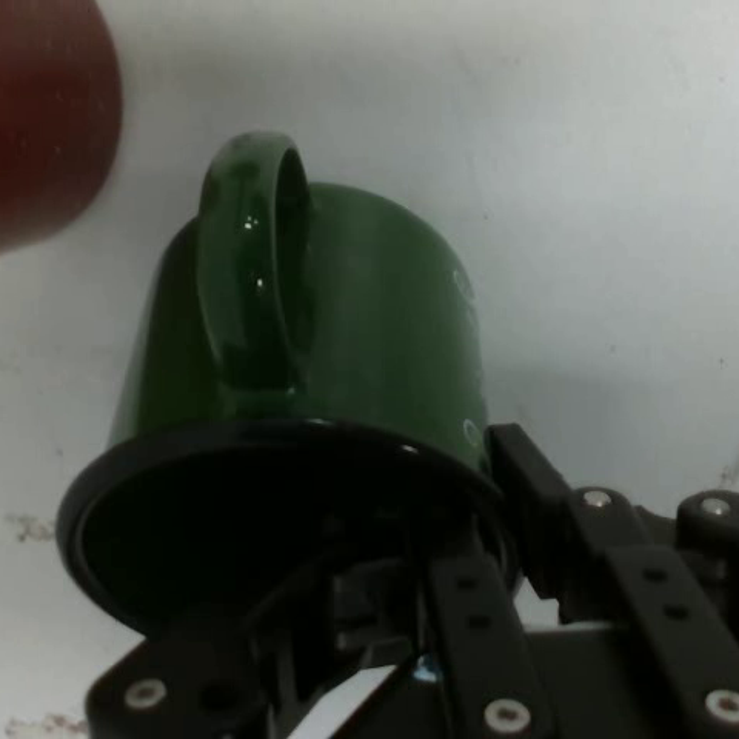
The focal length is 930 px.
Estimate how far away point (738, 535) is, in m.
0.142
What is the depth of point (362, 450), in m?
0.146
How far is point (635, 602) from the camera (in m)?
0.112
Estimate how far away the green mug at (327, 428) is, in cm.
16.1
